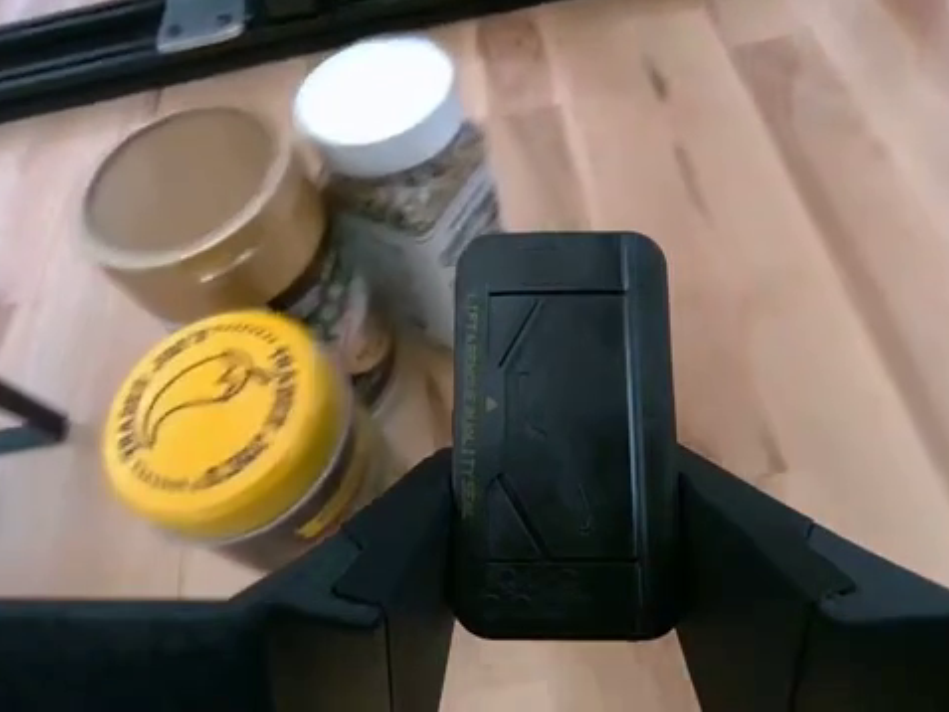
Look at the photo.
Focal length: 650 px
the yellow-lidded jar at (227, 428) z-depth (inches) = 4.9
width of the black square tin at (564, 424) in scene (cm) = 3.0
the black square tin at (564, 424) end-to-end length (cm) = 5.7
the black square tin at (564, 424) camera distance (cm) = 8.8
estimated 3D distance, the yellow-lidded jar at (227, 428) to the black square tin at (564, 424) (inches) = 2.8
